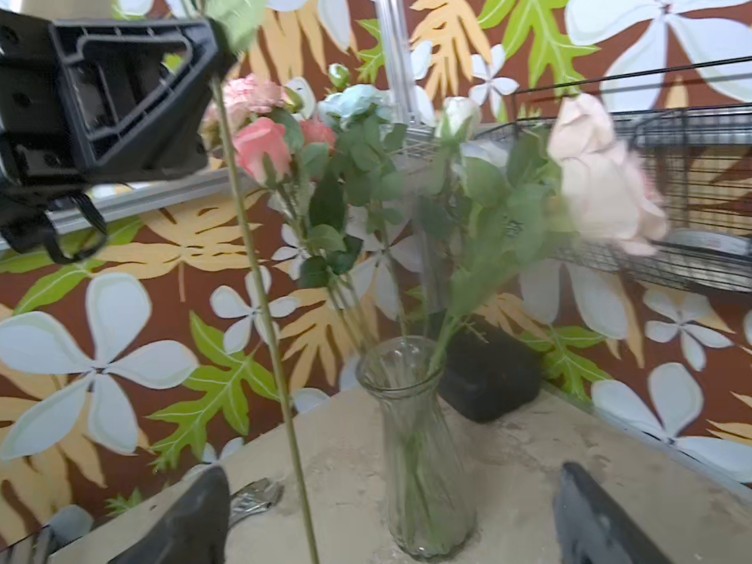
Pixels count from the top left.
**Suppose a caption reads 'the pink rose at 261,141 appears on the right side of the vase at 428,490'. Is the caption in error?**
yes

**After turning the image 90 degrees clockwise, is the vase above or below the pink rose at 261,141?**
below

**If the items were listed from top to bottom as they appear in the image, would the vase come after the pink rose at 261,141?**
yes

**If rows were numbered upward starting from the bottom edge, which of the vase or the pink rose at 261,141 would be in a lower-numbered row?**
the vase

